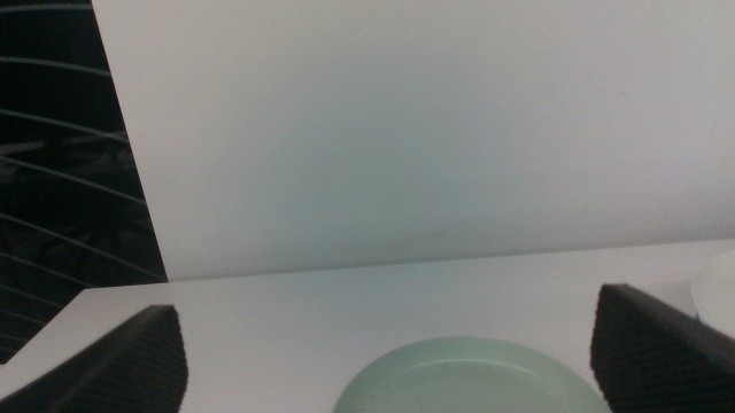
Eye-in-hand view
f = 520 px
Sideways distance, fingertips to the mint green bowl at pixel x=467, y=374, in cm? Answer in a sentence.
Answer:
In the left-right direction, the mint green bowl at pixel x=467, y=374 is displaced from the claw by 7.4 cm right.
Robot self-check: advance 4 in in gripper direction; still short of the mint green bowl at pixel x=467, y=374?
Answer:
yes
